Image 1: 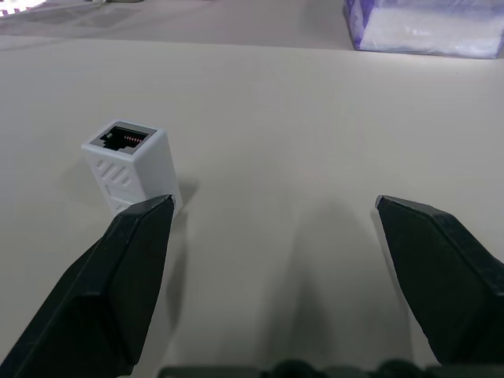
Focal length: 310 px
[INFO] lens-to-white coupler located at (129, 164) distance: 8.9 centimetres.
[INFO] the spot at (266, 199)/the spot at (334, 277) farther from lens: The spot at (266, 199).
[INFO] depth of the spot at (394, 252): 8.9 centimetres.
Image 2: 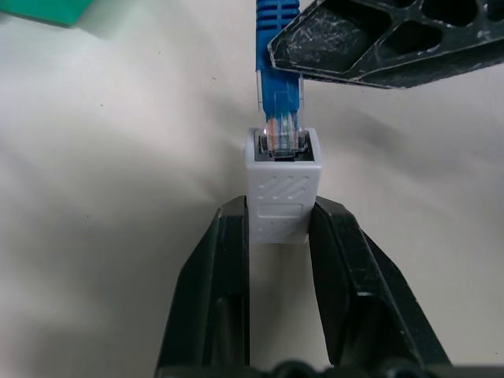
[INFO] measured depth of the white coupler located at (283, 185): 8.3 centimetres.
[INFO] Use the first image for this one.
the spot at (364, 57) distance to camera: 20.8 centimetres.
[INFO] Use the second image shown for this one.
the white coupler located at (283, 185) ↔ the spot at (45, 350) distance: 7.8 centimetres.
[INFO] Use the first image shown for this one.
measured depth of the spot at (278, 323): 8.7 centimetres.
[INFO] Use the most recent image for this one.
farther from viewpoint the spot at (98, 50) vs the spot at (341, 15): The spot at (98, 50).
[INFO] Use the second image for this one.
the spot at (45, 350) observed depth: 8.3 centimetres.
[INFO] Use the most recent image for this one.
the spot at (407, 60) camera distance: 6.3 centimetres.
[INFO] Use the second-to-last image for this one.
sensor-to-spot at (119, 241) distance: 6.7 centimetres.
